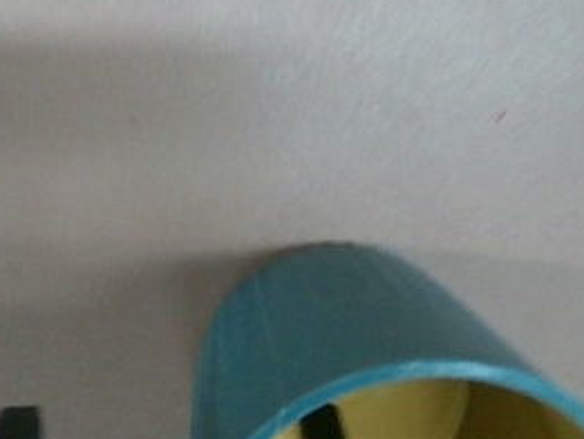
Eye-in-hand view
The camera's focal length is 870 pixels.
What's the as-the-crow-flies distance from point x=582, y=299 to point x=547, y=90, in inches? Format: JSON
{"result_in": 2.2}
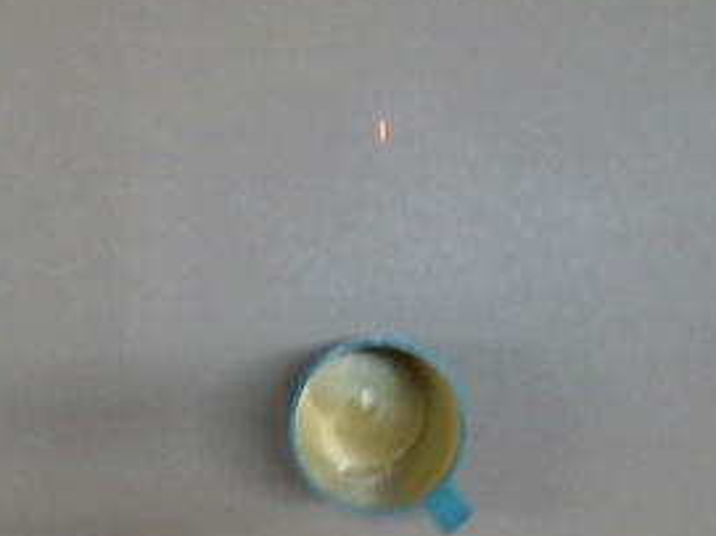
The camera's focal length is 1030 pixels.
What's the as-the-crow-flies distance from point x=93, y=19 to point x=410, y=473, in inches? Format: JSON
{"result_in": 11.7}
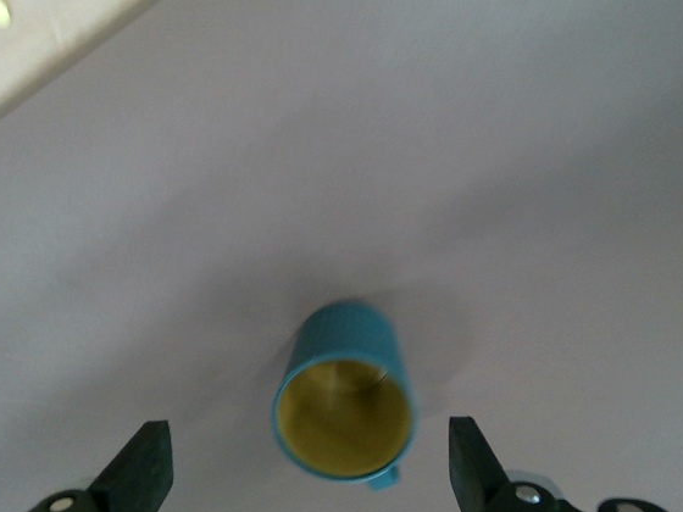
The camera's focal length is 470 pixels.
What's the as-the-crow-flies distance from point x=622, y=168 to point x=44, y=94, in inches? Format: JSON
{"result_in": 15.4}
